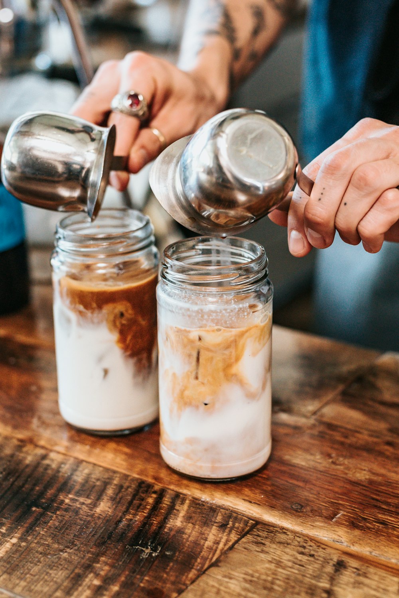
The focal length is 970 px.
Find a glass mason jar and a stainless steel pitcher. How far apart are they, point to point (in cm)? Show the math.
Glass mason jar: at (214, 357), depth ≈ 57.1 cm
Stainless steel pitcher: at (227, 173), depth ≈ 51.4 cm
Offset in the image plane ≈ 10.2 cm
Depth offset = 57.1 - 51.4 = 5.7 cm
Distance = sqrt(offset in the image plane^2 + depth offset^2) = sqrt(10.2^2 + 5.7^2) = 11.7 cm
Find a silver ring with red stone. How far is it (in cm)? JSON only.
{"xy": [130, 105], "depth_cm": 68.4}
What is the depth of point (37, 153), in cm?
59.5
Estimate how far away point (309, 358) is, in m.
0.739
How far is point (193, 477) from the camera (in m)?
0.597
